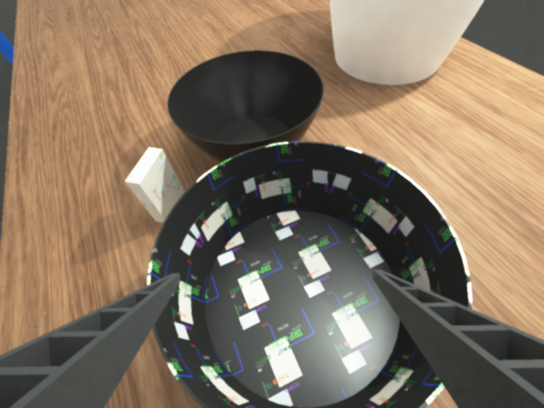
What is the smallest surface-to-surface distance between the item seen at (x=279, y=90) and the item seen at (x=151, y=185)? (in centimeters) 2.6 centimetres
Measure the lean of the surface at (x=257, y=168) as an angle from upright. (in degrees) 6°
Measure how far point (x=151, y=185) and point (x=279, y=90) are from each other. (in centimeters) 20.9 centimetres
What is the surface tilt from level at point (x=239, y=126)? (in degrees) 0°
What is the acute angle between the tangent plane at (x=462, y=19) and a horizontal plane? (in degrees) 81°
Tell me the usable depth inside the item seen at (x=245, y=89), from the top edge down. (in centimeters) 7.4 centimetres
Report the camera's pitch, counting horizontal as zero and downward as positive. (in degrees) 55°
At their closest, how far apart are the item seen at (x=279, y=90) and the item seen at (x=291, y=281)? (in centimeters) 1.5 centimetres
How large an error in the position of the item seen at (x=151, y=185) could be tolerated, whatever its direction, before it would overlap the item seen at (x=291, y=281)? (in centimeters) 6.1 centimetres
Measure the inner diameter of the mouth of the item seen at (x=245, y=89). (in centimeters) 16.8 centimetres
